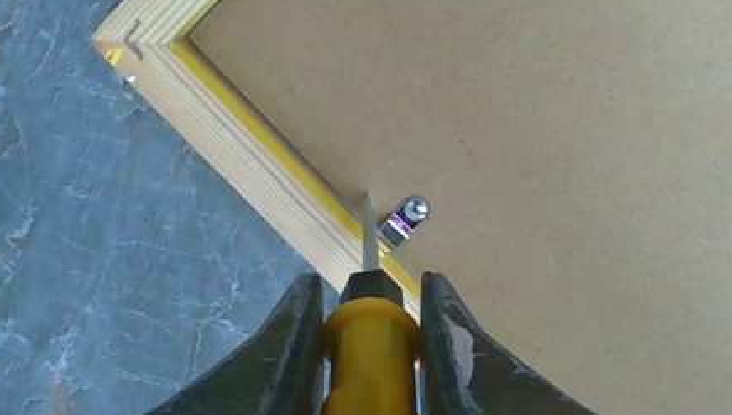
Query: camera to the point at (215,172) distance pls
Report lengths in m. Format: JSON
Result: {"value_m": 0.214}
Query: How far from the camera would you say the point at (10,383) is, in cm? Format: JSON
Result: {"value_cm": 25.1}
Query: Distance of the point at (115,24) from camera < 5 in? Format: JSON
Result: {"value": false}
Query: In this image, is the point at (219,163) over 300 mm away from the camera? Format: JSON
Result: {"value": false}
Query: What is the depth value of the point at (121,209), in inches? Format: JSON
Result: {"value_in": 8.7}
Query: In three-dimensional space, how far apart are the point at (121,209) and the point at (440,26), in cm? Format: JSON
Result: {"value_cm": 11.1}
